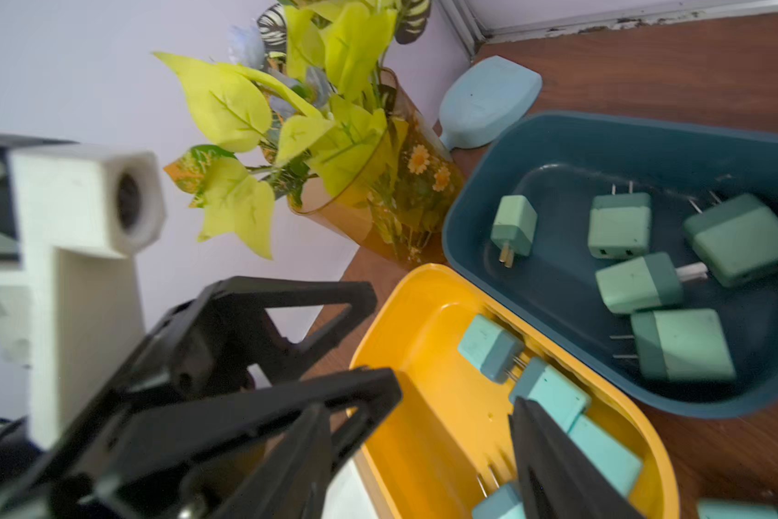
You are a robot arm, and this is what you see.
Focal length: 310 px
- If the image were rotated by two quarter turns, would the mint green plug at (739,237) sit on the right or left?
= left
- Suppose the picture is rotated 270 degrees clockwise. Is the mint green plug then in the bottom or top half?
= top
